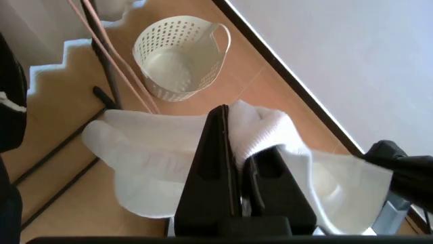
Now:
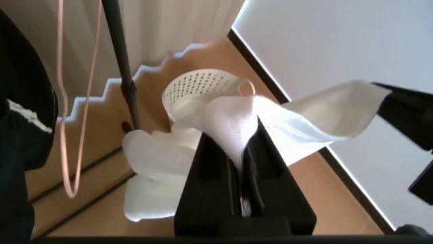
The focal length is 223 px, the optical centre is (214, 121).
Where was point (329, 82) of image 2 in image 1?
[303, 18]
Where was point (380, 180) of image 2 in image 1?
[350, 109]
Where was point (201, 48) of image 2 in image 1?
out of view
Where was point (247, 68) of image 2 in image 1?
[217, 12]
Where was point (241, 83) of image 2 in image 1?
[215, 29]
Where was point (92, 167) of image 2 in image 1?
[72, 139]
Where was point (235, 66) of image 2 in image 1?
[203, 11]
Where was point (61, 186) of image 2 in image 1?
[43, 163]
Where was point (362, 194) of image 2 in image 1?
[334, 123]
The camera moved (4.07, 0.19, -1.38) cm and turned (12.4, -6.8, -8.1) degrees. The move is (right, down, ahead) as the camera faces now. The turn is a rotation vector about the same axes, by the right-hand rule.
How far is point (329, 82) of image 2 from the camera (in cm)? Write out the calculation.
In image 1: (303, 18)
Lens distortion: small
Corrected for the turn = (303, 18) rotated by (-12.4, 6.8, 8.1) degrees = (338, 83)
Shift in x = 338 - 329 = 9 px, too small to triangulate
Depth: about 124.1 cm
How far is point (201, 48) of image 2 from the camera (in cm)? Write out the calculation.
In image 1: out of view, so can't triangulate
Depth: about 159.1 cm
